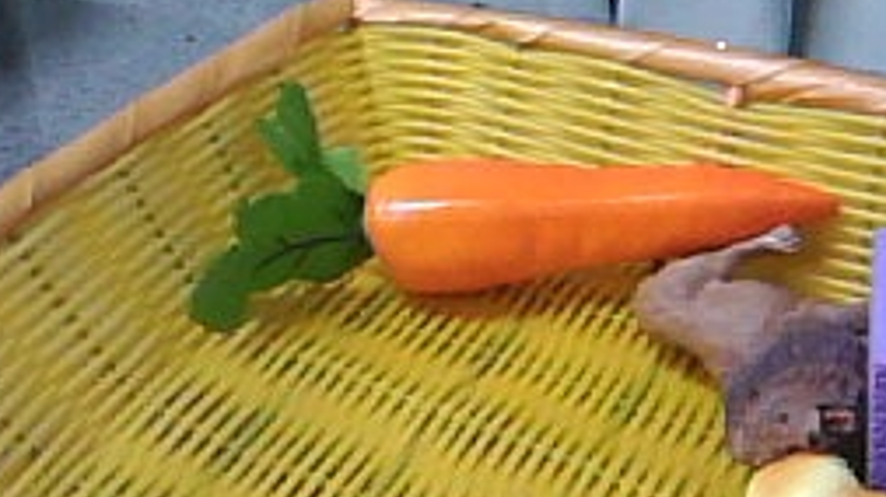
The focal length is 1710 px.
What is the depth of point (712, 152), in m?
0.54
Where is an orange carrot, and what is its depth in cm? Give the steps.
Position in the image: (460, 222)
Opposite edges: (365, 225), (779, 225)
Apparent size = 779 - 365 = 414 px
True size ≈ 12.3 cm
Distance = focal length × true size / apparent size = 1710 × 12.3 / 414 = 50.8 cm
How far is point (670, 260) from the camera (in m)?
0.52
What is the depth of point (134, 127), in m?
0.50
